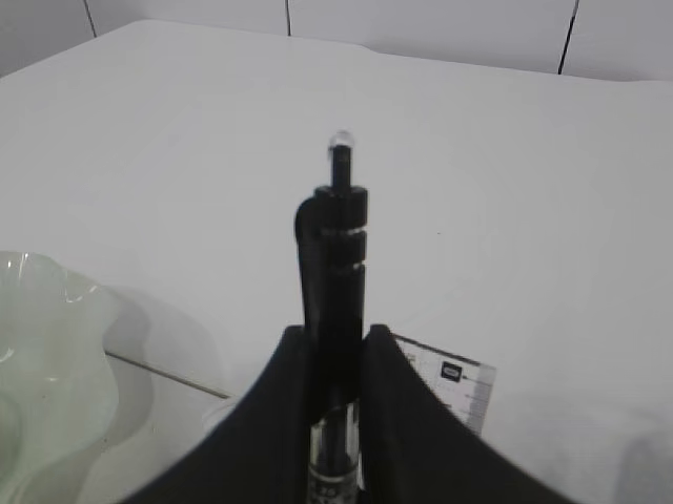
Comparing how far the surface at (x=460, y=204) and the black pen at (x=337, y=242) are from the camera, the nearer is the black pen at (x=337, y=242).
